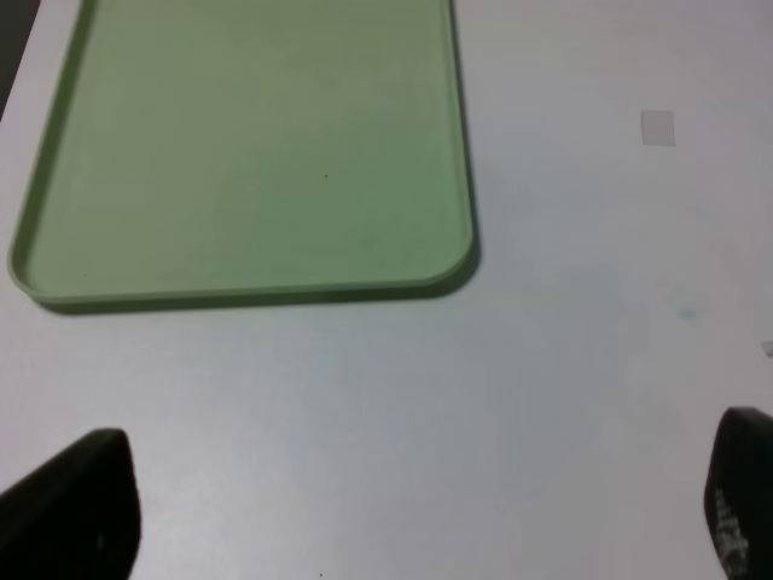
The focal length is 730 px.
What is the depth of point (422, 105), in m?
0.49
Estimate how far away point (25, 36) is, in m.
0.58
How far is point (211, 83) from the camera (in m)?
0.51
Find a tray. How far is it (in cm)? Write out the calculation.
Pixel: (243, 150)
Edges: (38, 155), (463, 144)
Span in the image = √((463 − 38)² + (155 − 144)²) = 425 px
Real span ≈ 27.5 cm
Depth = focal length × real span / span in the image = 730 × 27.5 / 425 = 47.2 cm
